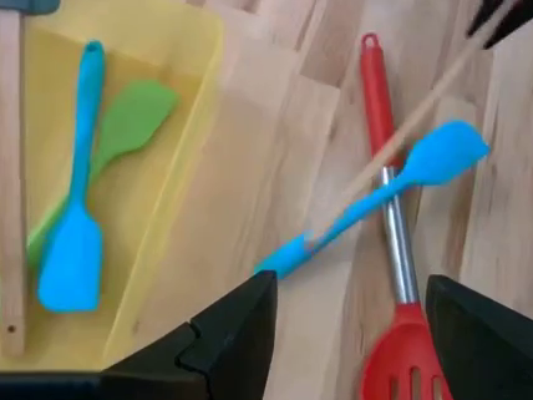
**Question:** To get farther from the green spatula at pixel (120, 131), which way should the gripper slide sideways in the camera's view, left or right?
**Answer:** right

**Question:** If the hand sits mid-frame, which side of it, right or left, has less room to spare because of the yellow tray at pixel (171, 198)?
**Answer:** left

